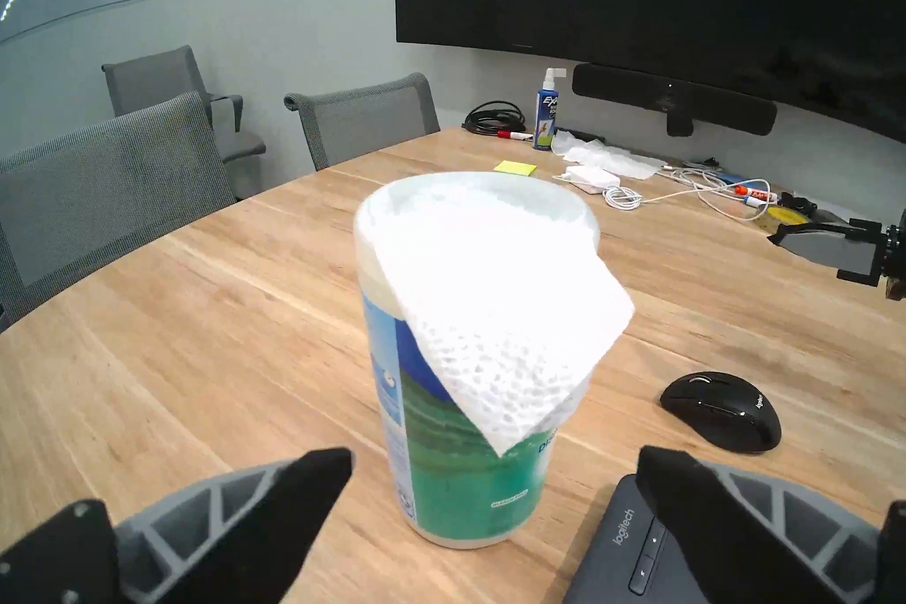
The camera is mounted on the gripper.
1. Keeping the white disinfecting wipe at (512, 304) where it is, which way must the black mouse be moved to reach it, right or left?
left
2. Would getting the black mouse to the white disinfecting wipe involve moving it closer to the camera or farther from the camera?
closer
3. width of the black mouse more than 2.9 cm?
yep
4. Toward the white disinfecting wipe in the image: is the black mouse moved up or down?
up
